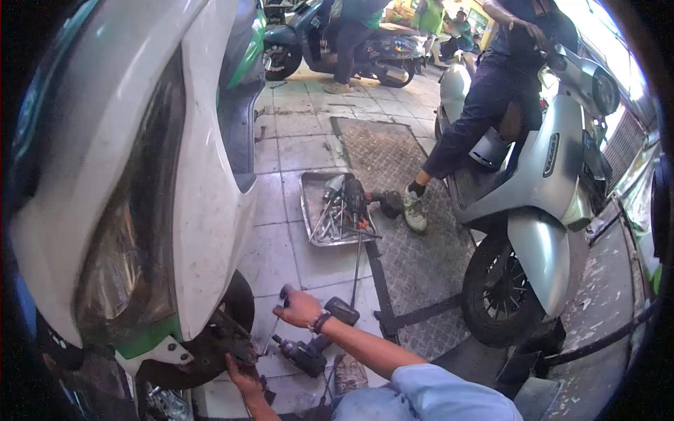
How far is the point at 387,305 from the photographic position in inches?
29.49

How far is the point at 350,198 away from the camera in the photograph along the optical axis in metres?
0.906

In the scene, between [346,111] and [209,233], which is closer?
[209,233]

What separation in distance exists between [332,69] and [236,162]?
65.95 inches

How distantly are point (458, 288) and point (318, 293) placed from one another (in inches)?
24.99

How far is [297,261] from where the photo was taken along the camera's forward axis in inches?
31.63

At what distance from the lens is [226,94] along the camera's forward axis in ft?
2.112

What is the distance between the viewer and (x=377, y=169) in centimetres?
120.1

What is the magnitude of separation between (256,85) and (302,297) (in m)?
0.793

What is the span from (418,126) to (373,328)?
5.183 ft

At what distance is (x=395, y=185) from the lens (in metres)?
1.140

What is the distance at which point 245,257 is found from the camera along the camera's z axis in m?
0.775

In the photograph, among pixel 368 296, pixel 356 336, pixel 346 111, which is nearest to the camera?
pixel 356 336

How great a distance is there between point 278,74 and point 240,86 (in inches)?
54.56

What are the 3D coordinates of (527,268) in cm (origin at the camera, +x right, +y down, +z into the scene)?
(57.4, 18.3, 44.7)

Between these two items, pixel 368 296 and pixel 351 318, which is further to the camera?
pixel 368 296

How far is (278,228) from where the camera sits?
878 millimetres

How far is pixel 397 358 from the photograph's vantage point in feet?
1.185

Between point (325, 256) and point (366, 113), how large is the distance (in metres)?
1.234

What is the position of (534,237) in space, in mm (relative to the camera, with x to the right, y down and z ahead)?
(592, 89, 444)

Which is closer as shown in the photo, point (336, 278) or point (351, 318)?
point (351, 318)

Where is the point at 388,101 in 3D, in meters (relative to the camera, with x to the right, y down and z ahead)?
(0.475, -1.024, 1.851)

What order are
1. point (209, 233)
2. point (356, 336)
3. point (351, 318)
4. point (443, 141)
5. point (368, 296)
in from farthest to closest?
point (443, 141), point (368, 296), point (351, 318), point (356, 336), point (209, 233)
